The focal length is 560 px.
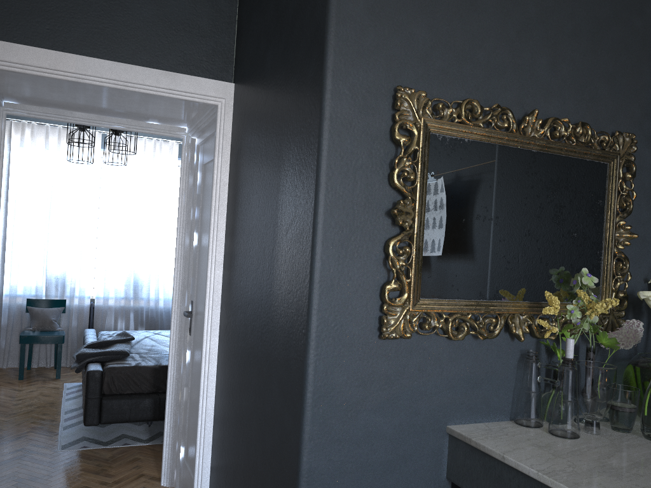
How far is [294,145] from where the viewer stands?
1843mm

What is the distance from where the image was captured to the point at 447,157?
1.79 metres

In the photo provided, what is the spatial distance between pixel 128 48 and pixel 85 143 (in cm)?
247

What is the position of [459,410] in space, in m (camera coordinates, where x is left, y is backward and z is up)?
(-0.44, -1.86, -0.52)

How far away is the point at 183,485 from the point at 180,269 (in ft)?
4.21

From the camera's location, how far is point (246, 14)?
8.25 feet

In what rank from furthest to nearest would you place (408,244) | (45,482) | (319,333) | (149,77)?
(45,482), (149,77), (408,244), (319,333)

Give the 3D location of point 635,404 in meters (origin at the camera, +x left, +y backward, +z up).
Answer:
(-1.02, -1.86, -0.50)

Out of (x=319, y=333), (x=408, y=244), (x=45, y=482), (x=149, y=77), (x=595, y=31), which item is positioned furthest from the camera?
(x=45, y=482)

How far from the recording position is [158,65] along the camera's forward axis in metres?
2.54

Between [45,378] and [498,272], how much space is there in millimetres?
5569

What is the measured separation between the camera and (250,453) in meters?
2.08

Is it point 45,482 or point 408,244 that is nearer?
point 408,244

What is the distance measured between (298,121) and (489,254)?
764mm

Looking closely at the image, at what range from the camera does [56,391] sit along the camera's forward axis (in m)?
5.52

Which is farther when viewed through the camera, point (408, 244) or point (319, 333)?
point (408, 244)

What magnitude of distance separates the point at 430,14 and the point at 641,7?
97 centimetres

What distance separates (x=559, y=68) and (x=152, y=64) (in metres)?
1.70

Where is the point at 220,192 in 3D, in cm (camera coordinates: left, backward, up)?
(49, -263, 28)

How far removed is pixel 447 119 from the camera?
5.83 ft

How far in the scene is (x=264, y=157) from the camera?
7.00 feet

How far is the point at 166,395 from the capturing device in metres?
3.51

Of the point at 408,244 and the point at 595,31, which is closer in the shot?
the point at 408,244
